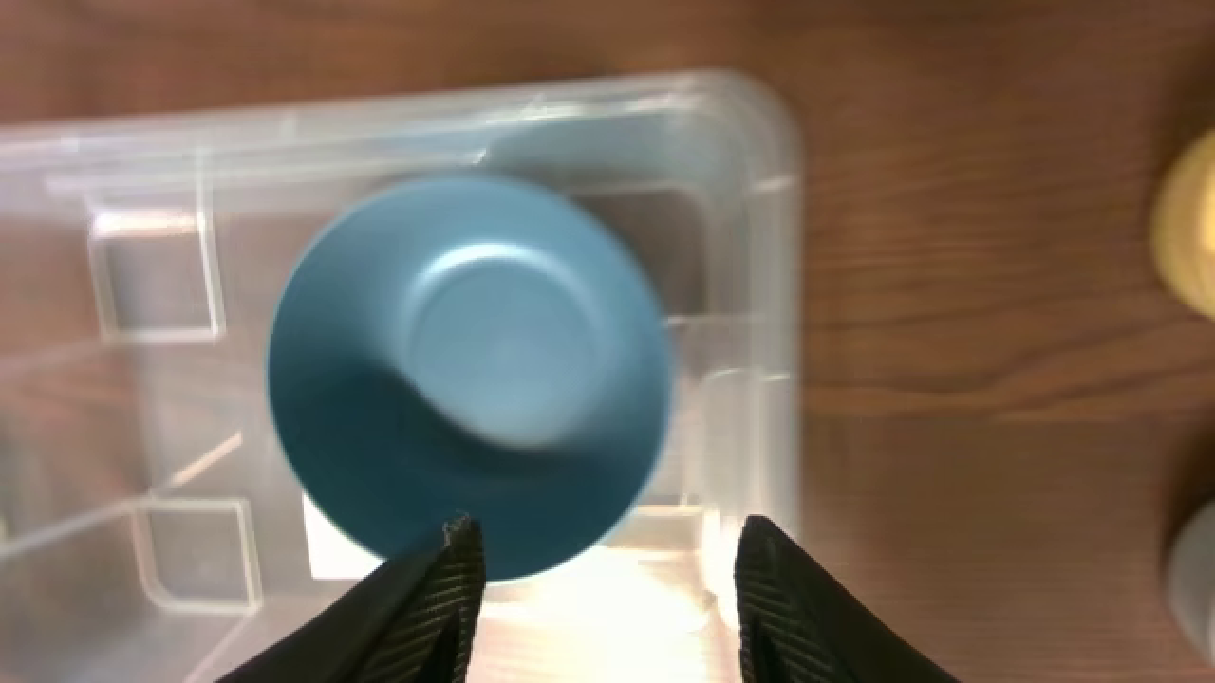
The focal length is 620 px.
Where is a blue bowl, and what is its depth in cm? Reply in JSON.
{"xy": [469, 359], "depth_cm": 31.8}
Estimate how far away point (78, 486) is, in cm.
38.4
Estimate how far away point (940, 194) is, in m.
0.292
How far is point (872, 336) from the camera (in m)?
0.306
